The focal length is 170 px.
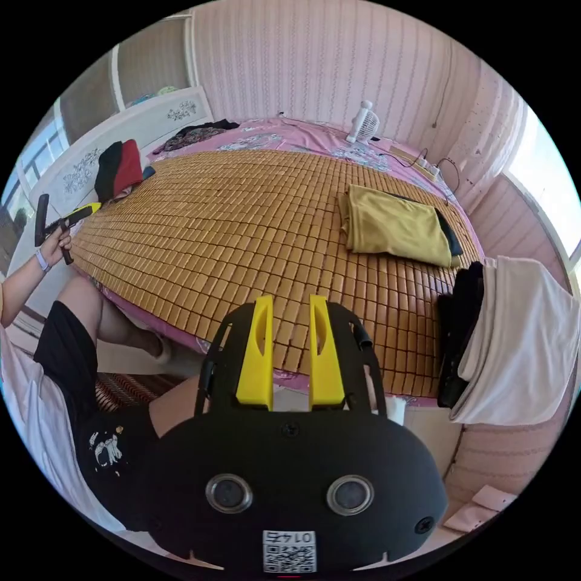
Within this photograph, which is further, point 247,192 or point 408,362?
point 247,192

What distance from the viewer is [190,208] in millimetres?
422

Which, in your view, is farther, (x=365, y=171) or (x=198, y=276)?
(x=365, y=171)

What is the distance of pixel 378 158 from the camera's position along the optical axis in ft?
2.147

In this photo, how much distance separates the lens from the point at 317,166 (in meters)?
0.542

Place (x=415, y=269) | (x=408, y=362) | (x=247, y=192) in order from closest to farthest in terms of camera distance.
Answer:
(x=408, y=362)
(x=415, y=269)
(x=247, y=192)

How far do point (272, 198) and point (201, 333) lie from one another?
38.8cm

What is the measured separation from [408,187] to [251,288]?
0.768m

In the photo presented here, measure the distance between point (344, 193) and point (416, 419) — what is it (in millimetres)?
1110

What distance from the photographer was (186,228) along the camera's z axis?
0.381 metres

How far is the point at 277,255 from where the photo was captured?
34.4cm

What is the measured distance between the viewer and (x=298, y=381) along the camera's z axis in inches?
10.37

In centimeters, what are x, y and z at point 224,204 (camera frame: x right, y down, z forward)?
(-19.0, -26.3, 42.4)

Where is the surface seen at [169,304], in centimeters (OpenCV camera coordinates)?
(-24.4, 1.8, 29.0)

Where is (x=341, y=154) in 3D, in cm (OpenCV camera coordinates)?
(24.0, -67.5, 62.3)

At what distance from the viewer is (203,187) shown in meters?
0.474

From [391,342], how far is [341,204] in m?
0.371

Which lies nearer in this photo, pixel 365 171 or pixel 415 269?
pixel 415 269

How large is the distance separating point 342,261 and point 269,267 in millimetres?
152

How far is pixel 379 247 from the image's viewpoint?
31.3cm

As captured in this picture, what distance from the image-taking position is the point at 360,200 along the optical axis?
1.263ft

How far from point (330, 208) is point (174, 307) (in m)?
0.447

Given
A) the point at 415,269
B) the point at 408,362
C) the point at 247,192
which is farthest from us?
the point at 247,192
